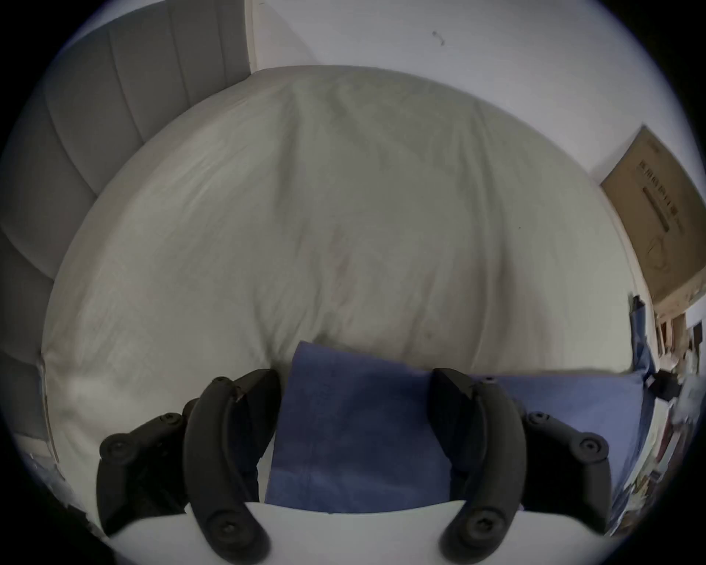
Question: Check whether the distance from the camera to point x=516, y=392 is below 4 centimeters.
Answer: nope

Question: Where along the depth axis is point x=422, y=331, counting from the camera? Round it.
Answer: approx. 9 centimeters

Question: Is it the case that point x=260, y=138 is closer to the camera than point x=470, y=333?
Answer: nope

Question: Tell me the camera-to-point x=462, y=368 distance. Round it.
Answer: approx. 9 centimeters

